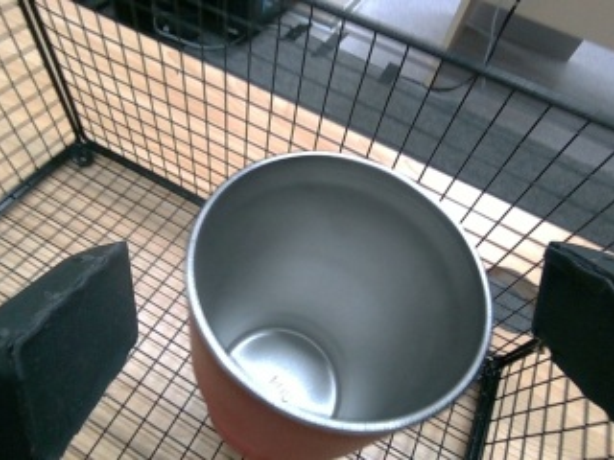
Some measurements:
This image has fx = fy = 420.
Operator: Which of the spot at pixel (613, 305) and the spot at pixel (578, 403) is at the greater distance from the camera? Answer in a sentence.
Robot: The spot at pixel (578, 403) is the more distant one.
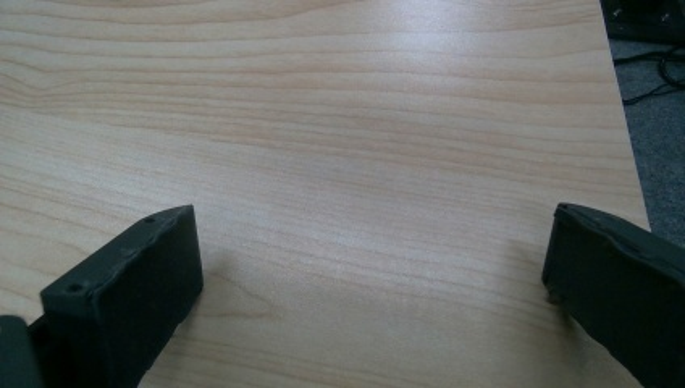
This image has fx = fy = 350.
Operator: Which of the spot at pixel (235, 62) and the spot at pixel (356, 307) is at the greater distance from the camera? Answer in a sentence.
Robot: The spot at pixel (235, 62) is the more distant one.
